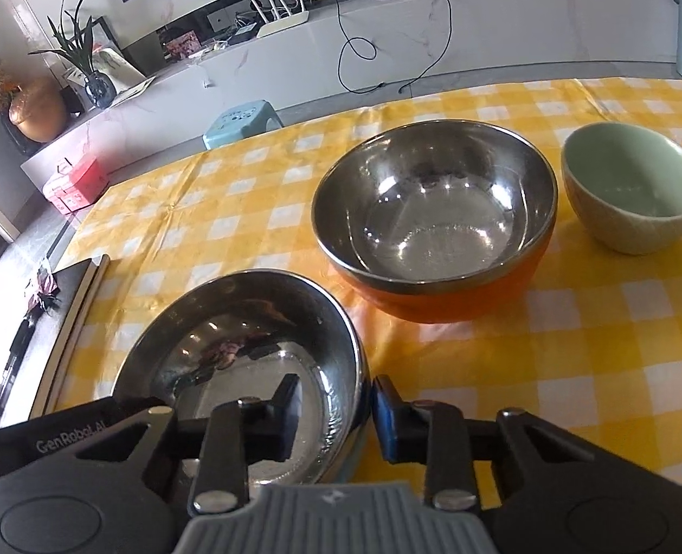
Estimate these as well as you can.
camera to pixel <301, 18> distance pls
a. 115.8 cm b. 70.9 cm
a

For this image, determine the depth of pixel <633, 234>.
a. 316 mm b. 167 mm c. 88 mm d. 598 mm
b

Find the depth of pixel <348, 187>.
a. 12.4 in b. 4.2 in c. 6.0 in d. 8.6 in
d

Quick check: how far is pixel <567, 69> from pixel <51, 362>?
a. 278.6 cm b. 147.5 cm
b

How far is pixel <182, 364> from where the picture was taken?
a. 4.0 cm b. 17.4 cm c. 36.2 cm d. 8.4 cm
b

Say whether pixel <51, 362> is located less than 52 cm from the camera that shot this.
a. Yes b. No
a

